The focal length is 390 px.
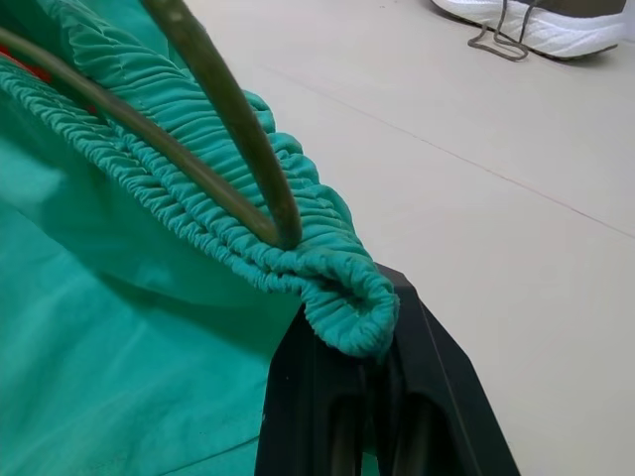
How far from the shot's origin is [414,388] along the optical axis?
0.058 meters

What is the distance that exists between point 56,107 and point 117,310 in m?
0.098

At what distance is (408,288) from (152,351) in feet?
0.385

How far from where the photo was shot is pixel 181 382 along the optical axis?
142 millimetres

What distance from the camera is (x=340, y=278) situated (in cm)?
6.5

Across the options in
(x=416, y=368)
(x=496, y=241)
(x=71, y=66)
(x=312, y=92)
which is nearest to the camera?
(x=416, y=368)

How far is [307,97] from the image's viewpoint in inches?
13.07

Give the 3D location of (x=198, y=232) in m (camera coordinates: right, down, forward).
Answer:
(-0.022, -0.001, 0.075)

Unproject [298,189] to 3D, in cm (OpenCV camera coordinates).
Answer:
(-0.3, -1.0, 8.0)

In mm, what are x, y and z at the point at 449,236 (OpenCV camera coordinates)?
(83, -2, 236)

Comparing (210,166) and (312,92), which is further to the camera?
(312,92)

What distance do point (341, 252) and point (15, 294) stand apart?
16.4cm

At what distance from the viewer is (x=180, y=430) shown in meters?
0.133

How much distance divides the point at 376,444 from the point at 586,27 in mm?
512

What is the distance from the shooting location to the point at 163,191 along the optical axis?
0.258ft

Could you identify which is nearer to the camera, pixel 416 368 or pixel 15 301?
pixel 416 368

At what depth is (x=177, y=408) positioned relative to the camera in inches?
5.39

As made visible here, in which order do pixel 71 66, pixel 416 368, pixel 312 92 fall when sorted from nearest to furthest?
pixel 416 368, pixel 71 66, pixel 312 92

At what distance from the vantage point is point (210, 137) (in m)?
0.079

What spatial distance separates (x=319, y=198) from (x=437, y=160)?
0.233 metres

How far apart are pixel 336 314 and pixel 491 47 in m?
0.500

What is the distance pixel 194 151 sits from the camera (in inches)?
3.12
